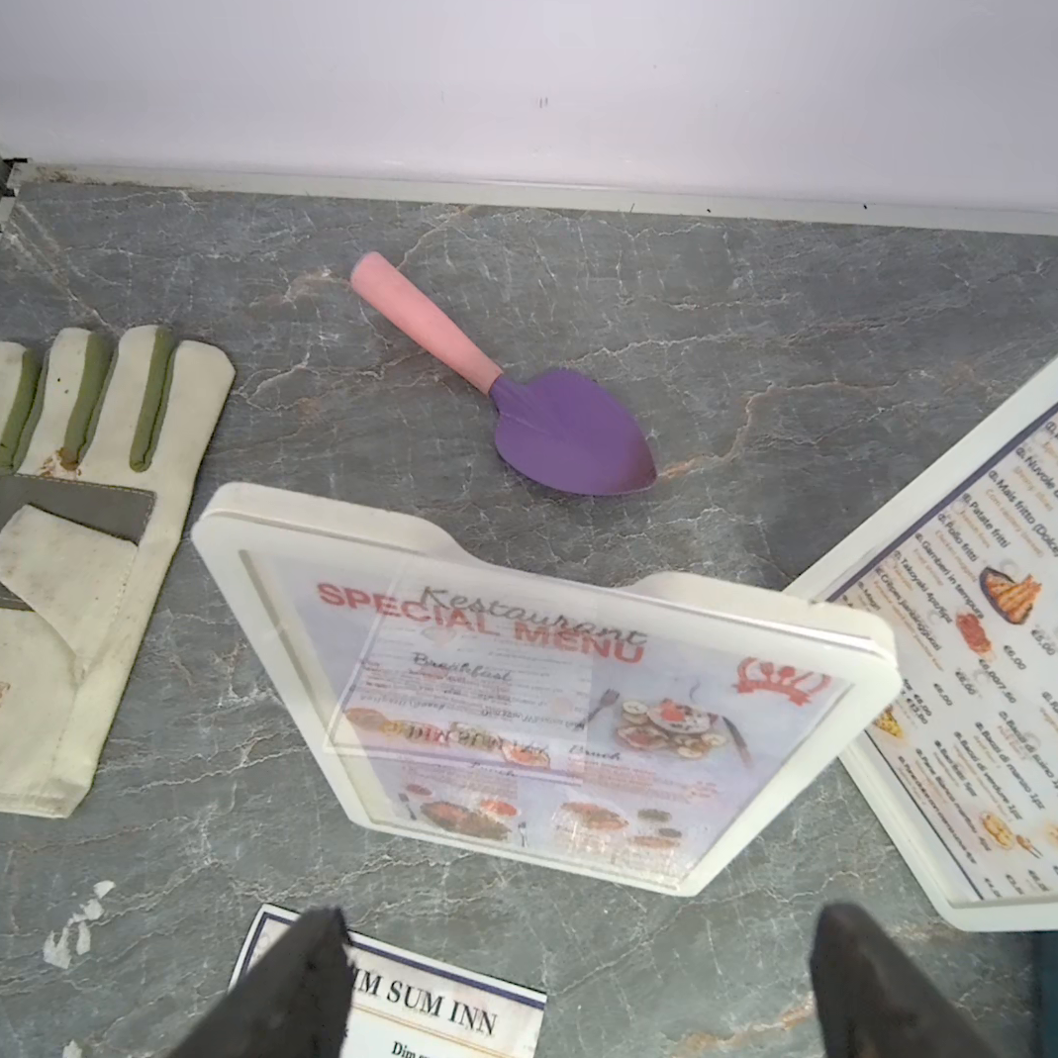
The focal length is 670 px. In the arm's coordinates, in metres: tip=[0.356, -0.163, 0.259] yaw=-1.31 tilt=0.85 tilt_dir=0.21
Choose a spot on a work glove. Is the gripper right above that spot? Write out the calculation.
Work glove: at (40, 559)
Where the gripper would land: (539, 882)
Offset right in the image ≈ -0.272 m
Offset up in the image ≈ 0.152 m
Image right, in the arm's axes = (cos(yaw), sin(yaw)) = (cos(-1.31), sin(-1.31)) = (0.258, -0.966)
Image up, in the arm's axes = (-sin(yaw), cos(yaw)) = (0.966, 0.258)
Move = offset right × image right + offset up × image up = -0.272 × (0.258, -0.966) + 0.152 × (0.966, 0.258) = (0.077, 0.302) m
Goal = tip + move = (0.356, -0.163) + (0.077, 0.302) = (0.433, 0.139) m
Distance to move = √(0.077² + 0.302²) = 0.312 m
Lined up (within 0.02 m)? 0.312 ≥ 0.02, so no
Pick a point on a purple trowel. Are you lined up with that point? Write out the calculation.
Purple trowel: at (535, 407)
Where the gripper would land: (539, 882)
Offset right in the image ≈ -0.005 m
Offset up in the image ≈ 0.246 m
Image right, in the arm's axes = (cos(yaw), sin(yaw)) = (cos(-1.31), sin(-1.31)) = (0.258, -0.966)
Image up, in the arm's axes = (-sin(yaw), cos(yaw)) = (0.966, 0.258)
Move = offset right × image right + offset up × image up = -0.005 × (0.258, -0.966) + 0.246 × (0.966, 0.258) = (0.236, 0.068) m
Goal = tip + move = (0.356, -0.163) + (0.236, 0.068) = (0.592, -0.095) m
Distance to move = √(0.236² + 0.068²) = 0.246 m
Lined up (within 0.02 m)? 0.246 ≥ 0.02, so no
